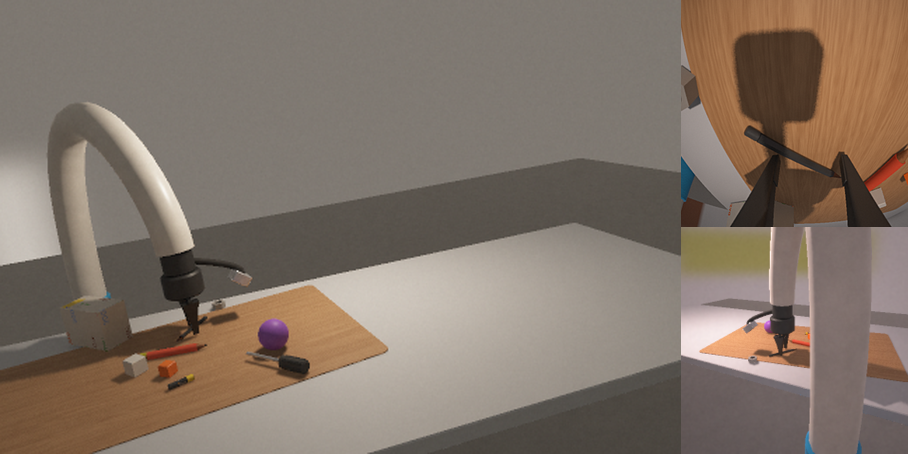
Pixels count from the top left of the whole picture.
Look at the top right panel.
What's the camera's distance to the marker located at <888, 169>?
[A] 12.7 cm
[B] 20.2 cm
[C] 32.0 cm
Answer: [A]
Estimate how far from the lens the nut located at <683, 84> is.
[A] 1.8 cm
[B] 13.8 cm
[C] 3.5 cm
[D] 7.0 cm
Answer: [D]
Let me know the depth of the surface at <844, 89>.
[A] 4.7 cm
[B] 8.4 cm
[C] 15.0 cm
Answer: [B]
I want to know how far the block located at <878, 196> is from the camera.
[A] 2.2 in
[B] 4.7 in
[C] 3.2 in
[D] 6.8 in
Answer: [D]
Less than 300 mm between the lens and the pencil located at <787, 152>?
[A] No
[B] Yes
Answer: [B]
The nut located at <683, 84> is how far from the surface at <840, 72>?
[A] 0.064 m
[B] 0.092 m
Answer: [B]
